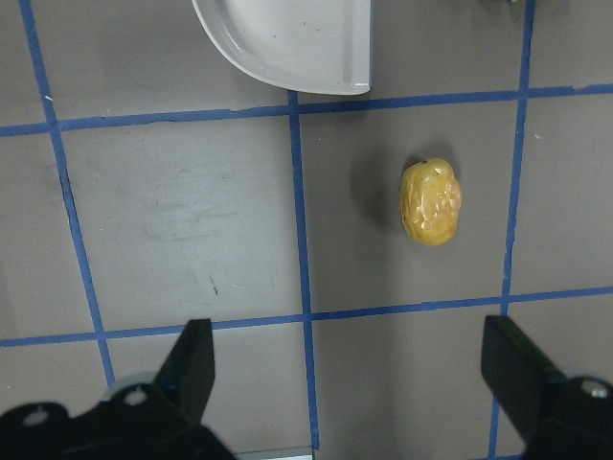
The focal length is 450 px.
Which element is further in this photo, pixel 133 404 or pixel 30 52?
pixel 30 52

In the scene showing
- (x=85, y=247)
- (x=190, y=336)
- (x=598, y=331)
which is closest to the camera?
(x=190, y=336)

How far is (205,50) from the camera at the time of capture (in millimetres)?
430

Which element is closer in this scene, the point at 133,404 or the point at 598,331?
the point at 133,404

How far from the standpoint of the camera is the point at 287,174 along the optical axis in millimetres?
473

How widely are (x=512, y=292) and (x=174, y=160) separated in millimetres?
415

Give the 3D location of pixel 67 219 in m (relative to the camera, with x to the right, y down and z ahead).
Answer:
(-0.259, -0.009, 0.469)

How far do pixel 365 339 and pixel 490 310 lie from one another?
155 millimetres

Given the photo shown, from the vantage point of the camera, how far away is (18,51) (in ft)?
1.371

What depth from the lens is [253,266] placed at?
50.1 centimetres

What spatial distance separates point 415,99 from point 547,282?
0.274 meters

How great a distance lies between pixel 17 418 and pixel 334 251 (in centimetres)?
42.1

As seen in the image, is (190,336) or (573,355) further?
(573,355)

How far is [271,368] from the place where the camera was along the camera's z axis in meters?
0.542

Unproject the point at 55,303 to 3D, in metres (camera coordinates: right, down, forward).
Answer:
(-0.288, 0.083, 0.496)

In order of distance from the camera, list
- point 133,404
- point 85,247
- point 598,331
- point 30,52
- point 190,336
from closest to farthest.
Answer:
1. point 133,404
2. point 190,336
3. point 30,52
4. point 85,247
5. point 598,331

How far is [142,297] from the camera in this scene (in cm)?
50.2

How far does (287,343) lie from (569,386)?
456 millimetres

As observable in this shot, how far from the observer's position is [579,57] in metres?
0.458

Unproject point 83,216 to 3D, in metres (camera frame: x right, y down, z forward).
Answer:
(-0.242, -0.013, 0.469)

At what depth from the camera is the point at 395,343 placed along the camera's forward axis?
0.545 meters

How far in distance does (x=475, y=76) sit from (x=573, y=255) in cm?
24.4

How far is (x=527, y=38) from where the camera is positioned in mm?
449
